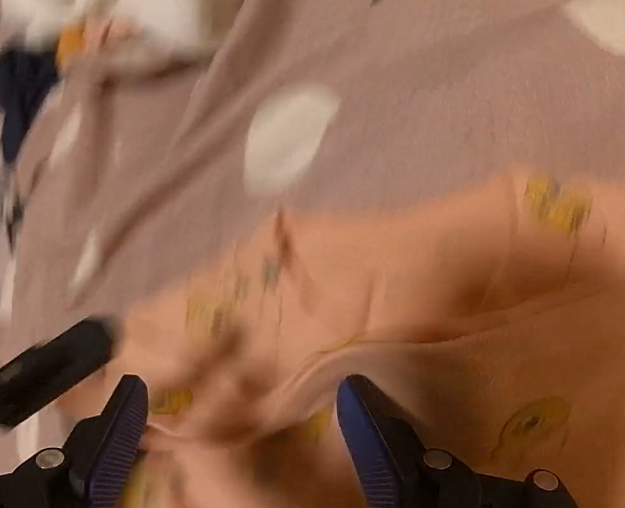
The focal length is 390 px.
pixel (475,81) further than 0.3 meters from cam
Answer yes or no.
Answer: no
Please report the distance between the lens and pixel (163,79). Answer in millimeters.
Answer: 317 millimeters
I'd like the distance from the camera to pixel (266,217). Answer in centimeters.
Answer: 20.1 centimeters
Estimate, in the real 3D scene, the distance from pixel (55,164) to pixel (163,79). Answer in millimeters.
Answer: 138 millimeters
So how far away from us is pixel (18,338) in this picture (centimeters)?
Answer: 31.0 centimeters
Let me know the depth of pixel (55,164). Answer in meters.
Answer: 0.322 meters
